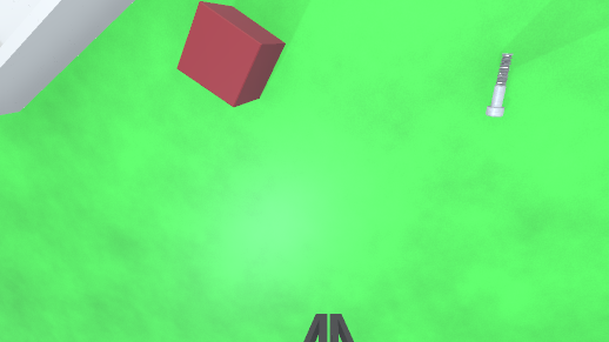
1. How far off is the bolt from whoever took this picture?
20.3cm.
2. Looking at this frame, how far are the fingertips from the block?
15.0cm.
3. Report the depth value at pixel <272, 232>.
28.8cm.
